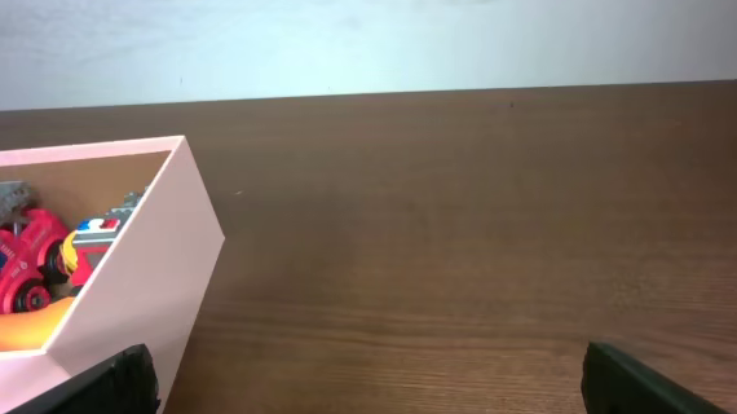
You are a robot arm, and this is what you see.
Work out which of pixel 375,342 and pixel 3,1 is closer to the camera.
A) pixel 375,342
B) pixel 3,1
A) pixel 375,342
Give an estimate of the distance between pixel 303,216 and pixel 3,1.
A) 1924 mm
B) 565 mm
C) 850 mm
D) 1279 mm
B) 565 mm
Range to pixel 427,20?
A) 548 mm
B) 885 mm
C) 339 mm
A) 548 mm
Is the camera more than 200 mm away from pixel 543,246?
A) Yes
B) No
A) Yes
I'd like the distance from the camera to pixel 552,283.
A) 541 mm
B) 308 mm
B) 308 mm
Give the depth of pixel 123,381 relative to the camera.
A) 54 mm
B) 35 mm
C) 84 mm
C) 84 mm
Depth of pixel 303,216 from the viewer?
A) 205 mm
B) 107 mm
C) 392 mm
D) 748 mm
C) 392 mm
